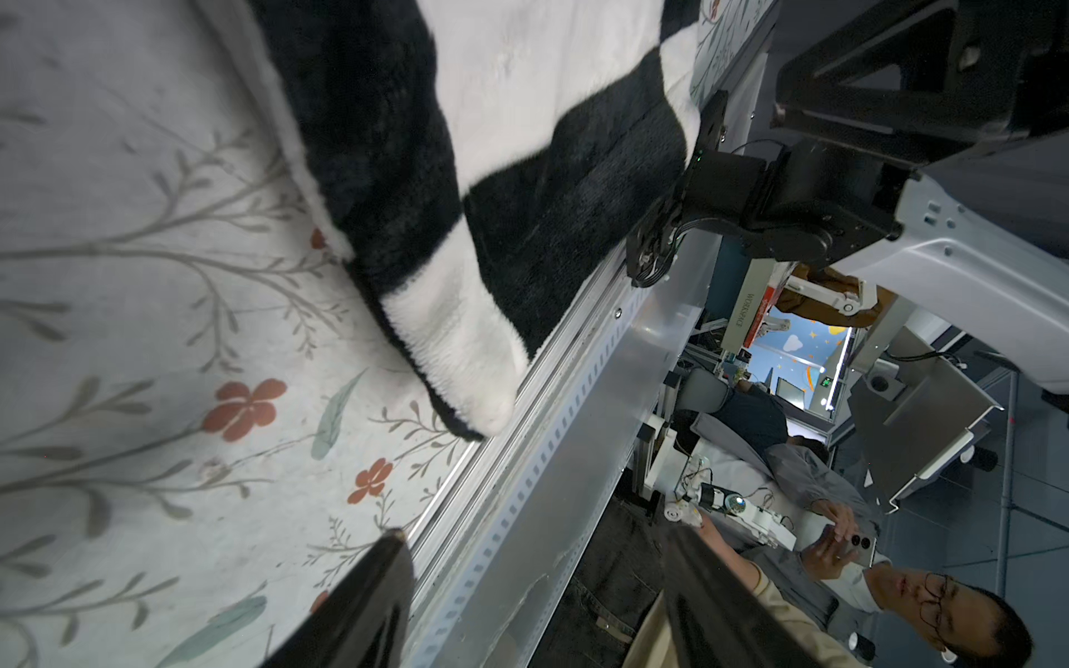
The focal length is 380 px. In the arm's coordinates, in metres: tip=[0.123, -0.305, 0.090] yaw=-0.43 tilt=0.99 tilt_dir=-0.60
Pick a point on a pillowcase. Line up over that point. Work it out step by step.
Pillowcase: at (520, 117)
Spot straight below the gripper: (352, 416)
Gap right in the image ≈ 0.076 m
Gap up in the image ≈ 0.079 m
Image right, in the arm's axes = (cos(yaw), sin(yaw)) = (cos(-0.43), sin(-0.43)) = (0.909, -0.417)
Image up, in the arm's axes = (-sin(yaw), cos(yaw)) = (0.417, 0.909)
Move = gap right * image right + gap up * image up = 0.076 * (0.909, -0.417) + 0.079 * (0.417, 0.909) = (0.102, 0.040) m
Target = tip + move = (0.123, -0.305) + (0.102, 0.040) = (0.225, -0.265) m
Length of the move = sqrt(0.102^2 + 0.040^2) = 0.110 m
Lined up to begin with (within 0.02 m)? 0.110 >= 0.02, so no
